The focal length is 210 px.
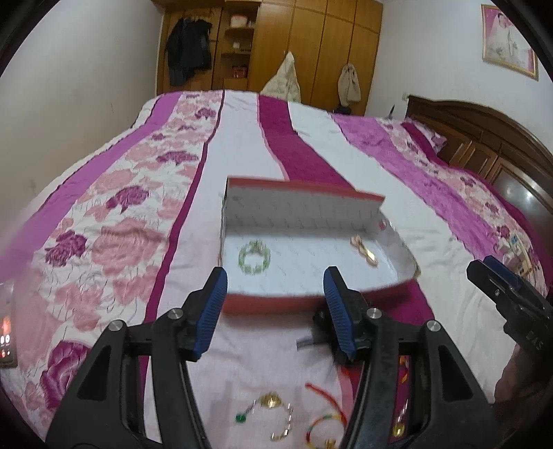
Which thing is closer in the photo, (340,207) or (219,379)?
(219,379)

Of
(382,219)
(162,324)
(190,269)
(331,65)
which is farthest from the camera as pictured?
(331,65)

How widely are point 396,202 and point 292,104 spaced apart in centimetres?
93.0

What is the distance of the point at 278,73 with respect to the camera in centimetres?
202.3

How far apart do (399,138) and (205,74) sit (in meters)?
2.581

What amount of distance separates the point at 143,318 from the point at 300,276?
20.5cm

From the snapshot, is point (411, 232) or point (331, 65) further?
point (331, 65)

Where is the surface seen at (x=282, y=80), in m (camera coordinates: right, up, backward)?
(0.105, 1.596, -2.045)

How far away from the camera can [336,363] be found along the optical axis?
183 mm

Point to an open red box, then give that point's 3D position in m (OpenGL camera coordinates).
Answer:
[277, 304], at (0.004, -0.086, -0.205)

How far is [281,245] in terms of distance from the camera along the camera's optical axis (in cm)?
32.2

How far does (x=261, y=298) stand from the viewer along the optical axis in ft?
0.639

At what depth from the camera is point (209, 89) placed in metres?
2.472

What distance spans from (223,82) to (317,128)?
202.5cm

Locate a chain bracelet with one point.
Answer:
[271,400]

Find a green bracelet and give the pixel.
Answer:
(255, 258)

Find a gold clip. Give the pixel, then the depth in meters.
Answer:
(363,249), 0.336 meters

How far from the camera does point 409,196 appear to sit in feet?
1.870

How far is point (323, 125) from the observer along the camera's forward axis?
107.5 centimetres

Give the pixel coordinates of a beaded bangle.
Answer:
[325,428]

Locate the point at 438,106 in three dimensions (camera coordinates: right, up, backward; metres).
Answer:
(1.410, 0.965, -1.194)

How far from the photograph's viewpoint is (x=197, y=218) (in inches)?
13.15
